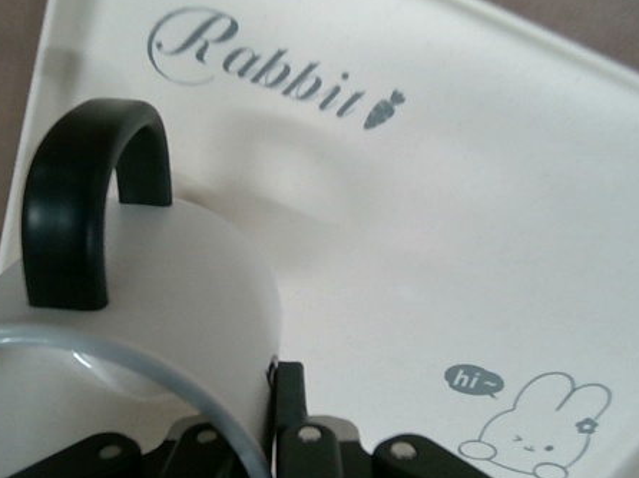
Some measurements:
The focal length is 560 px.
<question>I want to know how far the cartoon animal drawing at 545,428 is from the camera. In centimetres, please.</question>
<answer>26.2</answer>
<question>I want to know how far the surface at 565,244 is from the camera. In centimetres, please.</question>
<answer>21.4</answer>
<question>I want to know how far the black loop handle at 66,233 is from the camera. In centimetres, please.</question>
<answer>9.6</answer>
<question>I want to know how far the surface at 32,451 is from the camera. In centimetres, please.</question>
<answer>15.6</answer>
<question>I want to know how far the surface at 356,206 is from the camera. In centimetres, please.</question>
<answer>20.5</answer>
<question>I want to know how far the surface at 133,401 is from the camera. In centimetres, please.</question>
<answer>18.6</answer>
